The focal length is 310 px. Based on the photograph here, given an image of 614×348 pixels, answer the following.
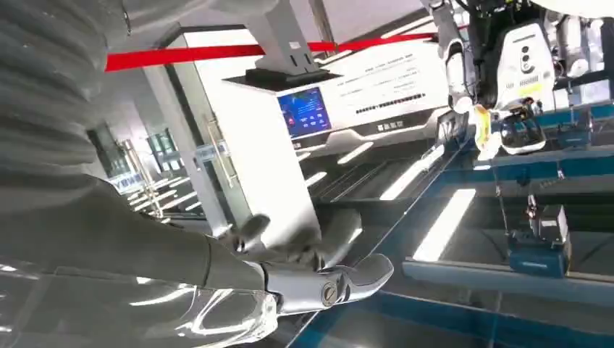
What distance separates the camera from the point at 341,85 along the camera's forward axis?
8454 millimetres

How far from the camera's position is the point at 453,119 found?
4998 millimetres

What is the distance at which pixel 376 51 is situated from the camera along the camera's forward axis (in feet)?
24.518

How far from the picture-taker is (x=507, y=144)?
1.766 meters

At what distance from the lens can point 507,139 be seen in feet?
5.782

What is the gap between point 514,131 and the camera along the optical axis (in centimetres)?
173.1
